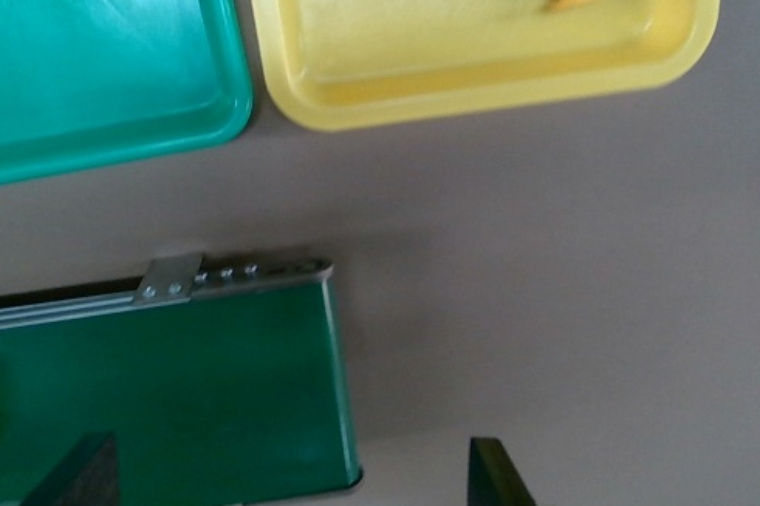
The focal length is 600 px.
Query: To slide the green tray at [41, 23] toward the centre of the photo, which side of it should I push, left or right?
(A) right
(B) left
Result: B
Query: In a per-half count of items, which half's total, left or right, does the green tray at [41, 23] not add to?
(A) right
(B) left
Result: A
